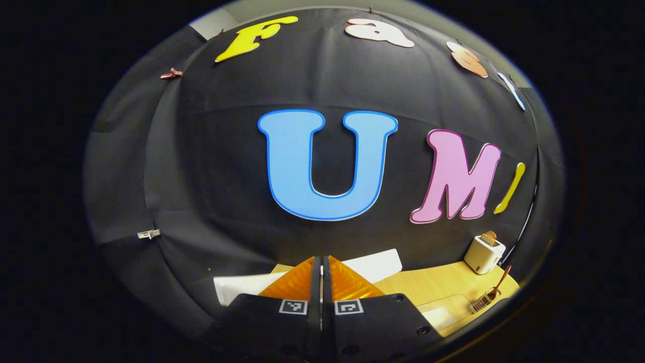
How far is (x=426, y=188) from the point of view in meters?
0.382

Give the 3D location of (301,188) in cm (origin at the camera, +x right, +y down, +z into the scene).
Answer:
(-5.5, 1.1, 41.1)

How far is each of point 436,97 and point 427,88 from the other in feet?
0.123

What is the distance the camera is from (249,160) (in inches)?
15.81

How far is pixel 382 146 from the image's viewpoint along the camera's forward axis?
14.42 inches

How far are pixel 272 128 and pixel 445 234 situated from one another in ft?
2.192

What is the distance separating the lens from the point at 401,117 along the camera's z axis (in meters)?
0.341

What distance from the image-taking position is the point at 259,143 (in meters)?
0.388

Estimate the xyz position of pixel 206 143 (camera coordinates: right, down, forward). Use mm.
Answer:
(-366, -145, 395)

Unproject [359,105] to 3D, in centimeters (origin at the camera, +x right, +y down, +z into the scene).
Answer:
(9.1, -22.1, 34.6)

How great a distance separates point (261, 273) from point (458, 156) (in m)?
0.861

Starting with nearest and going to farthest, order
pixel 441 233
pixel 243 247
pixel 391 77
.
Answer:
pixel 391 77 → pixel 441 233 → pixel 243 247

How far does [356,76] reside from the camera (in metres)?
0.325

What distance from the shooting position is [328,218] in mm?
420

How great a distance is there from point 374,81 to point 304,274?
1.522ft

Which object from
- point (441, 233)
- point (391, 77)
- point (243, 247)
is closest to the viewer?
point (391, 77)

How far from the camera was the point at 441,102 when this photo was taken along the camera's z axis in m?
0.303

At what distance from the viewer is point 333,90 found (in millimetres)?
341

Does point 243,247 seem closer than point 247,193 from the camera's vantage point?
No

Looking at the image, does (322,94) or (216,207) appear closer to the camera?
(322,94)

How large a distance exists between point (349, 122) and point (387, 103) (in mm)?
120

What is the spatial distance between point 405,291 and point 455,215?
359mm

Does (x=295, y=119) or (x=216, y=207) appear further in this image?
(x=216, y=207)
